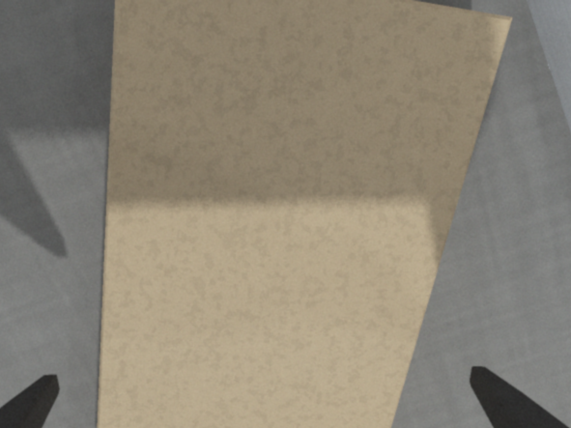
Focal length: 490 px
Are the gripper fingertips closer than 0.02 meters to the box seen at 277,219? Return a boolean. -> False
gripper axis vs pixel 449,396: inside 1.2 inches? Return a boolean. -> False
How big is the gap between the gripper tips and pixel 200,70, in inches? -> 3.0 inches.
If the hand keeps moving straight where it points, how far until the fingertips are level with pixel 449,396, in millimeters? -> 34 millimeters.
